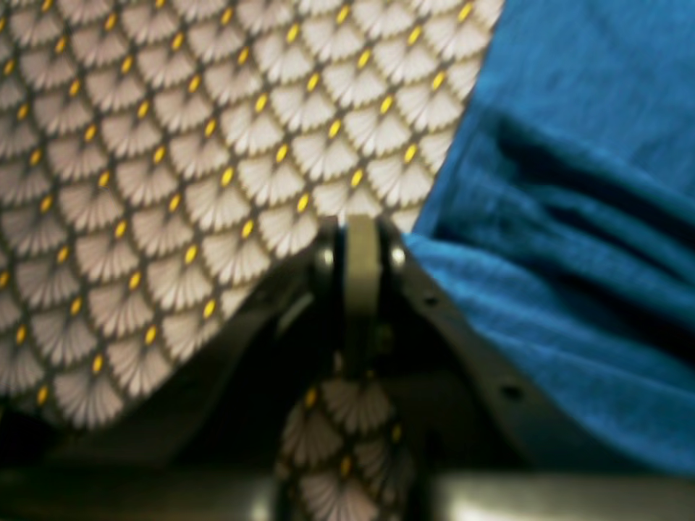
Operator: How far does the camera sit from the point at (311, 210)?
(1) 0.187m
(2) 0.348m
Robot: 1
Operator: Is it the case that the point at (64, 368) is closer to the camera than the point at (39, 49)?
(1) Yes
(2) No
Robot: 1
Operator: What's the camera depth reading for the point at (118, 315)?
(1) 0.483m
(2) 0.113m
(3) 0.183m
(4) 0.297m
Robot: 3
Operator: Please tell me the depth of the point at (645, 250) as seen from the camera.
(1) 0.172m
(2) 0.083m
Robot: 1
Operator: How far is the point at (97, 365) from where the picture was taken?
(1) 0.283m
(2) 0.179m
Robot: 2
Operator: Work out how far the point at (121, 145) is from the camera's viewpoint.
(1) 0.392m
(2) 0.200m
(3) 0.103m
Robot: 2
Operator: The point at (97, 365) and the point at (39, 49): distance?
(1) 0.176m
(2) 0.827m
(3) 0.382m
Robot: 1
